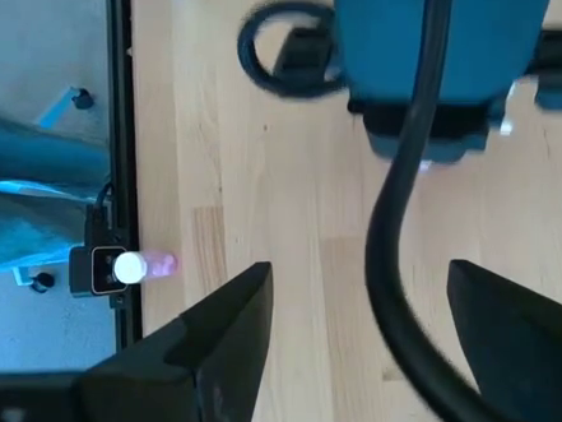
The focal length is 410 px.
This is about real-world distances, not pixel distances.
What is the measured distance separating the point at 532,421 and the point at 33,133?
3.516ft

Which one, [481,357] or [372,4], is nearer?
[481,357]

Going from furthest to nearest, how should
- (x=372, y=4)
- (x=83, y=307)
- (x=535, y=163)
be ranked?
(x=83, y=307) > (x=535, y=163) > (x=372, y=4)

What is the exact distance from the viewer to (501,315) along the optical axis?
0.076 metres

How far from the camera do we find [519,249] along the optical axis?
1.089ft

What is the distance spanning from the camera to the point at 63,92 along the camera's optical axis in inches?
58.94

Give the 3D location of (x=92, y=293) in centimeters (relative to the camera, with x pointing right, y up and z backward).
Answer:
(-16.9, -7.5, -39.2)

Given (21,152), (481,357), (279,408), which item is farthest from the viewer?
(21,152)

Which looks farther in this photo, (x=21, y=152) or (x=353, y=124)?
(x=21, y=152)

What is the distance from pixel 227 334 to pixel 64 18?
1779 millimetres

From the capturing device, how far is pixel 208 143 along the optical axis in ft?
1.406

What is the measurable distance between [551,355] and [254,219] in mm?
353

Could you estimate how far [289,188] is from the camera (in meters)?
0.398

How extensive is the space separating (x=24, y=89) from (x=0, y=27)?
0.273 meters

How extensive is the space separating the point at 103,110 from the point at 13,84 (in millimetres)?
400

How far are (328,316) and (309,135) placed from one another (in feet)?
0.564

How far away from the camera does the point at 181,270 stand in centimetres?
42.8

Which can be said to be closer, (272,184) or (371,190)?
(371,190)

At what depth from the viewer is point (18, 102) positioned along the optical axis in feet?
5.106

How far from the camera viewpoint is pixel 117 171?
455mm

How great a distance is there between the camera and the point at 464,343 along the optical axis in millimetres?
93

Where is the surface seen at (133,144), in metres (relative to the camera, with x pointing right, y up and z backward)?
(-0.157, 0.071, -0.459)

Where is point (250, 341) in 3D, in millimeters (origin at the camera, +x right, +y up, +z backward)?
(-6, -25, -80)
